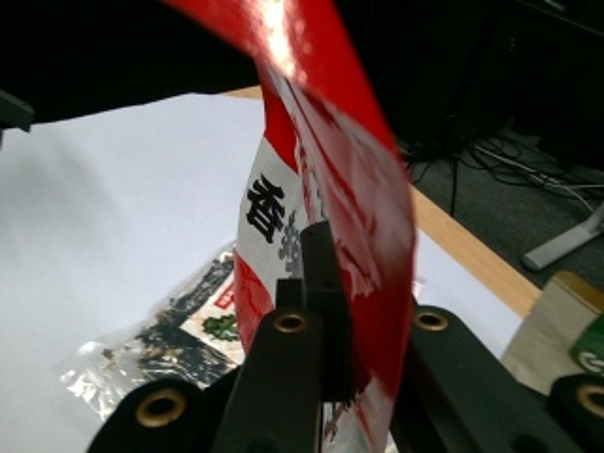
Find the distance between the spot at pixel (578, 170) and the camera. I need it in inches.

about 74.3 in

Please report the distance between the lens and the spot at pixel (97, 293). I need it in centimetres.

about 37.2 cm

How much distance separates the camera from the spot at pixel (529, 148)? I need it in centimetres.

about 199.5 cm

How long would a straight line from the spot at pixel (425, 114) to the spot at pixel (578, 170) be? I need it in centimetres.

about 84.0 cm

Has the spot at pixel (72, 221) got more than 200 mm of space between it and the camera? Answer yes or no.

yes

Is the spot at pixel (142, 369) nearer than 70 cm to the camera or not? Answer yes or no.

yes

